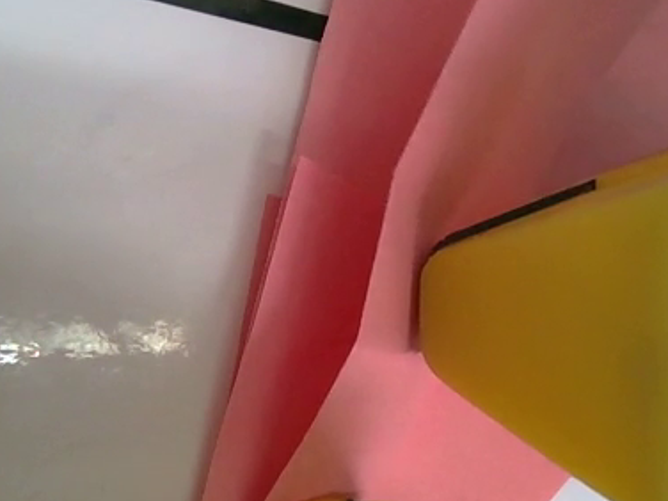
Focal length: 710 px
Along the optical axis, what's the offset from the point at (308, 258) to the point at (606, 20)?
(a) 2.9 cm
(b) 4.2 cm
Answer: (b) 4.2 cm
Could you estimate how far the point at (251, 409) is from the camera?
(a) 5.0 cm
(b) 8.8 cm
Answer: (b) 8.8 cm
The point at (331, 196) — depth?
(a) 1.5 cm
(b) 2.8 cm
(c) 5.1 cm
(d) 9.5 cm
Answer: (d) 9.5 cm
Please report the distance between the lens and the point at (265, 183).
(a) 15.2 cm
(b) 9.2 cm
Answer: (b) 9.2 cm
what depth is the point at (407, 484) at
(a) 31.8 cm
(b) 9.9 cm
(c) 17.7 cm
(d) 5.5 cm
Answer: (b) 9.9 cm
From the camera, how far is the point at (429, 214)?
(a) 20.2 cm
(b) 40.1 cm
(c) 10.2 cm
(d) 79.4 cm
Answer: (c) 10.2 cm
